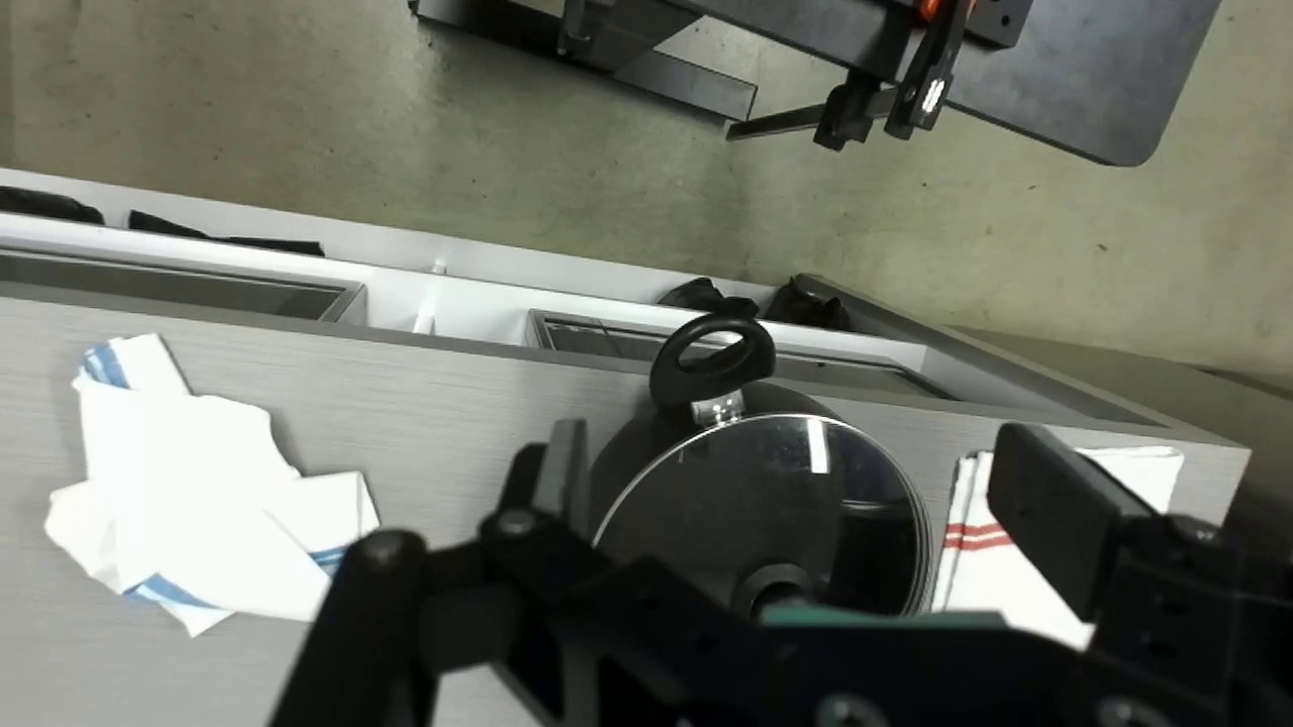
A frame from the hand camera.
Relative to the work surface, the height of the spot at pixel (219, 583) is 0.070 meters.
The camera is 0.556 meters above the work surface.
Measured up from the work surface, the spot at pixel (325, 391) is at 0.000 meters.
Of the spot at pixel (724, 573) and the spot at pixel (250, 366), the spot at pixel (250, 366) is lower.
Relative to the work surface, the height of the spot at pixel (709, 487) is 0.082 meters.
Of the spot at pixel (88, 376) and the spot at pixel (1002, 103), the spot at pixel (88, 376) is lower.
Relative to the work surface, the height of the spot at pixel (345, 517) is 0.041 meters.
